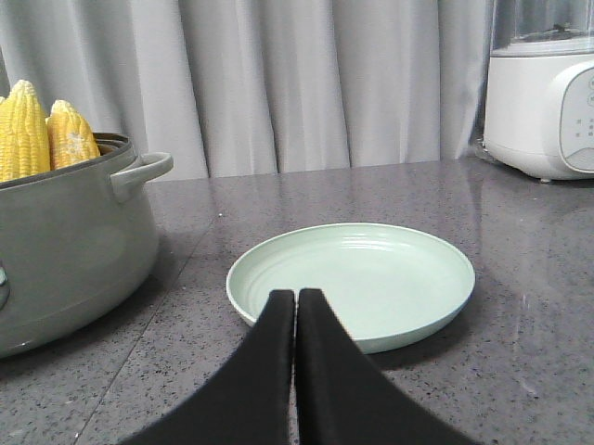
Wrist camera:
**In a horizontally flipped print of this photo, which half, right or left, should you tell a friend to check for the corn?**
right

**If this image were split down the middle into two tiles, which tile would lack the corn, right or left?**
right

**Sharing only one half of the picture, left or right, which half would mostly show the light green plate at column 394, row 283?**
right

